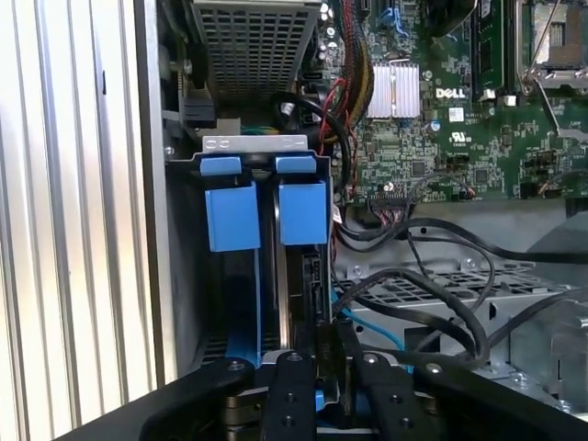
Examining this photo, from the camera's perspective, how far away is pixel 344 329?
14.0 centimetres

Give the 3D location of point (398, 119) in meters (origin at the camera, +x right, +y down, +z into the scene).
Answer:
(0.087, -0.087, 0.299)

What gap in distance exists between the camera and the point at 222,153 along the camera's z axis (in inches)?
5.95

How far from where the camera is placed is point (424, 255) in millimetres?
320

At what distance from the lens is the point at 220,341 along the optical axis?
9.49 inches

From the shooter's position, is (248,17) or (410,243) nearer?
(248,17)

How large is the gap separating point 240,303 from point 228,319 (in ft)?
0.053

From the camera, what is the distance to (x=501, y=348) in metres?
0.234

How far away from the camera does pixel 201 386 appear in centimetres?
9.6

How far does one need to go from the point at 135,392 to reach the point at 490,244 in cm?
32.7

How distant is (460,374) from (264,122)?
237 millimetres

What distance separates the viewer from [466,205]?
0.324 m

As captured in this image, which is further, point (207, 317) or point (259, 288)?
point (207, 317)

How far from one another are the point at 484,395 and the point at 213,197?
0.376ft

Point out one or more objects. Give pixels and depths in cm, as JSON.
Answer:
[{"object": "disk", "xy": [295, 277], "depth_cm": 16.2}]

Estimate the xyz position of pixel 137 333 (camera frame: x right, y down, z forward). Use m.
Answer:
(-0.129, 0.089, 0.300)

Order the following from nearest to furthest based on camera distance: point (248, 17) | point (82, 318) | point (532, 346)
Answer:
point (248, 17)
point (532, 346)
point (82, 318)

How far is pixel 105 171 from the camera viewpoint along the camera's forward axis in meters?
0.294
